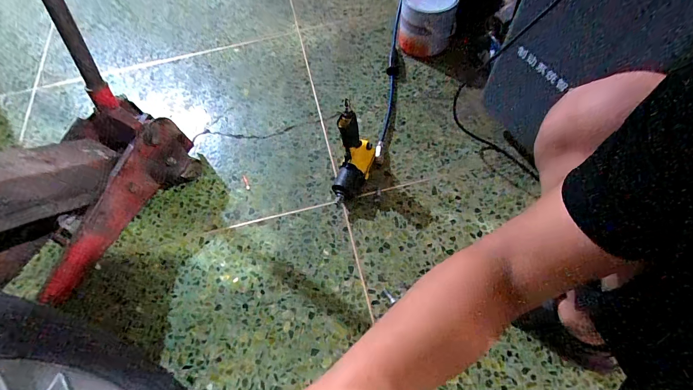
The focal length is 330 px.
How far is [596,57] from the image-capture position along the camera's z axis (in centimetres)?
55.7

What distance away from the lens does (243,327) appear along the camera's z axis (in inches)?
26.81

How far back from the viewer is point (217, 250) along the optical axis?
0.759 metres

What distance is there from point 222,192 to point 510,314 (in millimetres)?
696

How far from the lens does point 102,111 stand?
69.4cm

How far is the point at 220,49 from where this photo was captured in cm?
103.1

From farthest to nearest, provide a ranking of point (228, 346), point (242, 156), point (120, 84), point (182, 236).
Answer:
point (120, 84), point (242, 156), point (182, 236), point (228, 346)

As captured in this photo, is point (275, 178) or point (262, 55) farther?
point (262, 55)

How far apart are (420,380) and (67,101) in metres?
1.224

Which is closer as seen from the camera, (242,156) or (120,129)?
(120,129)

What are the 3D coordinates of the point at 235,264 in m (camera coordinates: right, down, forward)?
(-0.252, 0.159, 0.741)

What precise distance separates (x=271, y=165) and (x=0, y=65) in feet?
3.325

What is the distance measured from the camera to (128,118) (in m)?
0.709

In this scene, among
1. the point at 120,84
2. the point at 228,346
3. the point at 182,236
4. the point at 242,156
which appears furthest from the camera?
the point at 120,84

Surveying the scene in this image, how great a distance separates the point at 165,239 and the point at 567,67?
2.980ft

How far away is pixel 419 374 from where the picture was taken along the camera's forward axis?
0.956 feet

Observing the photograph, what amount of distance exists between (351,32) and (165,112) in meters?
0.617

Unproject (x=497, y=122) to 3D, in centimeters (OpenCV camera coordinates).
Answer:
(40.1, -19.3, 86.3)

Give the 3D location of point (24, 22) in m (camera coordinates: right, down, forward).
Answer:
(-1.124, -0.600, 1.137)

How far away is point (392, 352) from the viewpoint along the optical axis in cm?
29.5

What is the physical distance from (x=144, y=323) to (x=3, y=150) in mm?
425

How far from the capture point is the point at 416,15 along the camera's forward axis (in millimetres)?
910

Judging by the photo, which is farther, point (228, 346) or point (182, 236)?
point (182, 236)
